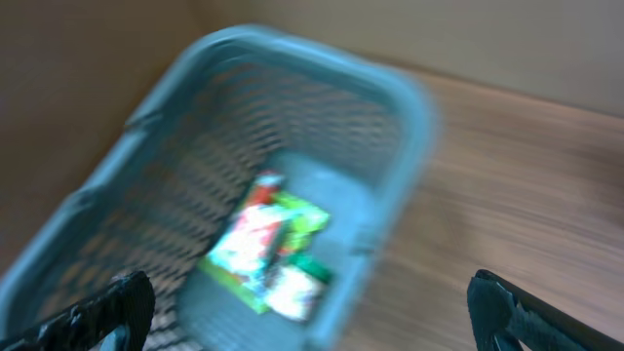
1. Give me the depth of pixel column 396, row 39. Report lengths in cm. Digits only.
59.8
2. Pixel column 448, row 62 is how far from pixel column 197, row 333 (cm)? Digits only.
64.7
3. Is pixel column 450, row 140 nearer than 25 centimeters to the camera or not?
no
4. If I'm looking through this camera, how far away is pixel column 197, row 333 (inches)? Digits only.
19.6
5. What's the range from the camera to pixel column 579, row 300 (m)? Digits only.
0.451
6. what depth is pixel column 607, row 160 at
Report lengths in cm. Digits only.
51.8
